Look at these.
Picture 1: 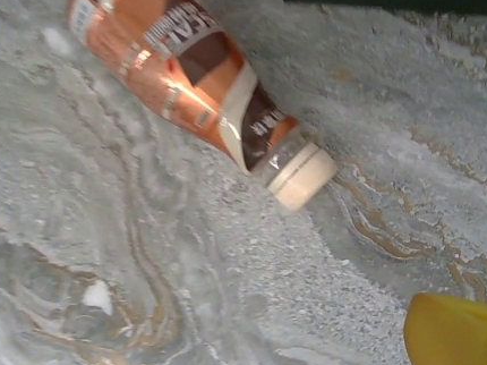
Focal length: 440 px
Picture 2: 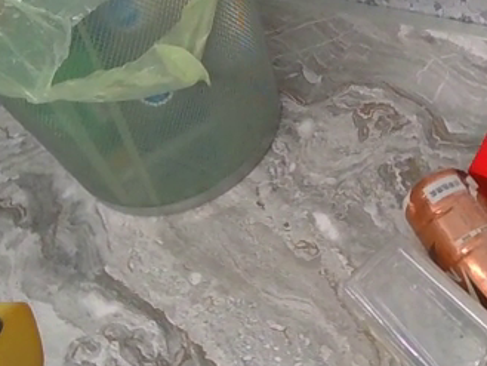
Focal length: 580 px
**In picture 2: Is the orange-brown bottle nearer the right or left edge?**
right

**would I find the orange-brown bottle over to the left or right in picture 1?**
left

